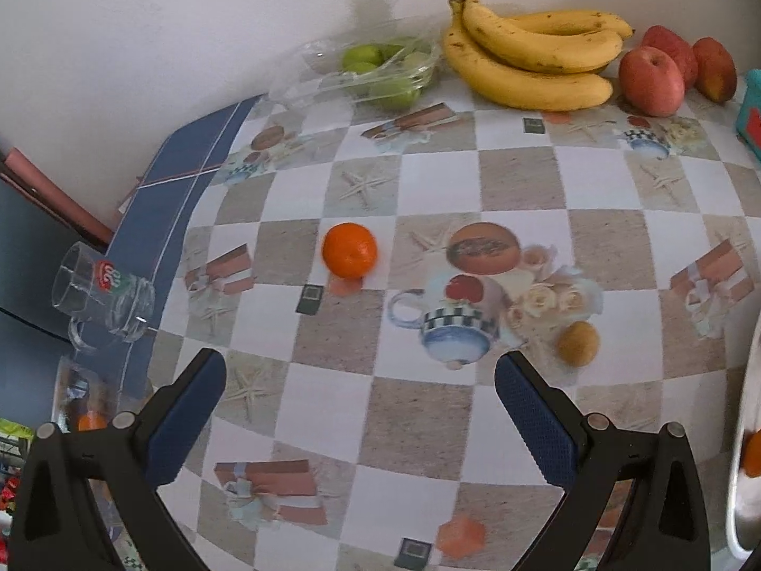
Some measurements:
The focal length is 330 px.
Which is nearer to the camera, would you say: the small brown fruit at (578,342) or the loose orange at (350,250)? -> The small brown fruit is closer to the camera.
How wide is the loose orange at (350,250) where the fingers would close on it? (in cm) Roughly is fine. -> 4 cm, roughly.
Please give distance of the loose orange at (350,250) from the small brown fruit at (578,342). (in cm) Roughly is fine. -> About 16 cm, straight-line.
